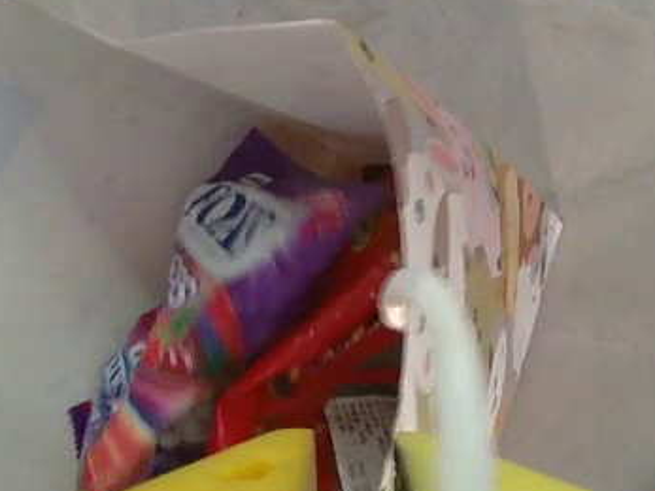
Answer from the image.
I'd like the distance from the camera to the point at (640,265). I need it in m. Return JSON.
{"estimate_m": 0.363}
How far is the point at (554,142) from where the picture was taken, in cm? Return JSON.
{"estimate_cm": 39.0}
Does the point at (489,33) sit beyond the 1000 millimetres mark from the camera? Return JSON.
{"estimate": false}
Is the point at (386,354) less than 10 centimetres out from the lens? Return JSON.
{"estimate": false}
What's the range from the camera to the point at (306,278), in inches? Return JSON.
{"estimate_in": 8.7}
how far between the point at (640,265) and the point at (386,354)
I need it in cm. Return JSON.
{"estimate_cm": 19.9}
